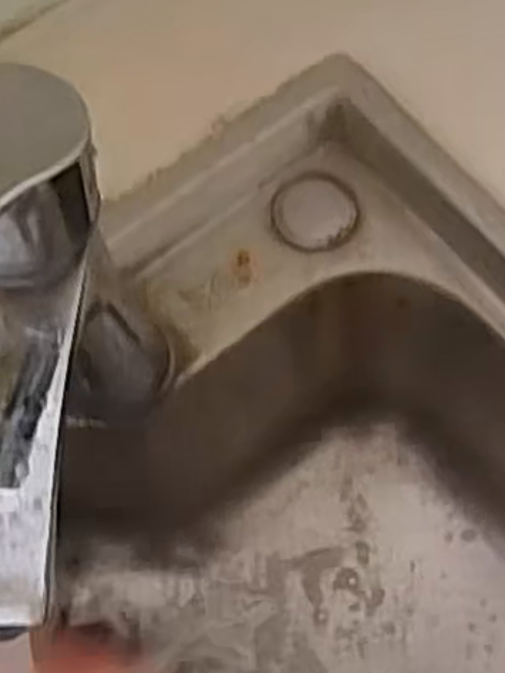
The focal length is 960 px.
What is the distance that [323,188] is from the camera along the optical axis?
447 millimetres

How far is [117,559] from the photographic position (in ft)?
1.908

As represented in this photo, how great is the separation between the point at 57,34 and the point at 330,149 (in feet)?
0.463

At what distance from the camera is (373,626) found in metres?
0.552

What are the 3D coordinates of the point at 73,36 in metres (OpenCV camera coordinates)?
(-0.084, -0.143, 0.473)

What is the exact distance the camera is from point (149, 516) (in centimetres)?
58.4

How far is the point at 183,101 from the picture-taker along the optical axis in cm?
46.6

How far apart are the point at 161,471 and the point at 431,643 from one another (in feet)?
0.623

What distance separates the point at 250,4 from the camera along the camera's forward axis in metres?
0.477

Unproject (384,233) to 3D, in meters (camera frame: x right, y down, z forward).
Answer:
(0.061, -0.047, 0.436)

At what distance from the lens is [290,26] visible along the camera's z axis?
0.475 meters

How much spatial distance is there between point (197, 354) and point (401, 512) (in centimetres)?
21.3

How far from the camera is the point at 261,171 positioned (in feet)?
1.474

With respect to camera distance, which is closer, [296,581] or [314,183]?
[314,183]

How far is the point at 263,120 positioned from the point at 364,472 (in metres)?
0.235

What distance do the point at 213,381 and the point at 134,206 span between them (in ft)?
0.539

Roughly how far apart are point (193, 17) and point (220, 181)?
0.294ft

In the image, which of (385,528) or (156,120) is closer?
(156,120)

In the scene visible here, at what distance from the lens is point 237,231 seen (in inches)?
17.33

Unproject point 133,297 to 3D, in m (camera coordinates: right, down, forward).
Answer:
(-0.052, -0.017, 0.431)

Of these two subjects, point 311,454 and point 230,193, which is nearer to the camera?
point 230,193
